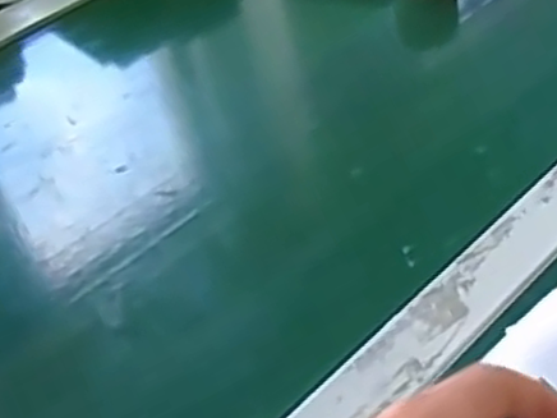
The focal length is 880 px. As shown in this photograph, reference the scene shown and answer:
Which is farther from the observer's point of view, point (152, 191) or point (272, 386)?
point (152, 191)

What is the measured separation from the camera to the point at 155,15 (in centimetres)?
88.1

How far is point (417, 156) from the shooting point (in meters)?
0.549

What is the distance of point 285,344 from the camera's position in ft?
1.578

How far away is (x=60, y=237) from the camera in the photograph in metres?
0.562

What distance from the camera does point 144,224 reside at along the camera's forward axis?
0.554 meters

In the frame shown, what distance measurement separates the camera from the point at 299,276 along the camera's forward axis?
0.507 meters

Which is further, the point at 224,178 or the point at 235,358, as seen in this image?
the point at 224,178

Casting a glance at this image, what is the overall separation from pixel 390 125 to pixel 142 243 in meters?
0.172

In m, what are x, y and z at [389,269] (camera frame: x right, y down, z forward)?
(0.063, 0.034, 0.497)

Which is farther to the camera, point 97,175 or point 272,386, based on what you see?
point 97,175

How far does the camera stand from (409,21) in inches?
27.96

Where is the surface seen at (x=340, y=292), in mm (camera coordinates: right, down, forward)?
(36, 46, 494)

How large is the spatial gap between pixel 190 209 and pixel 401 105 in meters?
0.162

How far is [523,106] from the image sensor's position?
572 mm

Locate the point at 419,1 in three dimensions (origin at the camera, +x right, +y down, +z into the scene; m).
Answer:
(0.114, -0.168, 0.696)

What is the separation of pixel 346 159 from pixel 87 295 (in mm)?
171

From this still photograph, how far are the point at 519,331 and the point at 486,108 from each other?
0.206 metres

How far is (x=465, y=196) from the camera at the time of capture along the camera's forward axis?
0.521m

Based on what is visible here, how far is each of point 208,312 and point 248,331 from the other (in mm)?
27

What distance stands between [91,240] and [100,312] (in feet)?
0.188
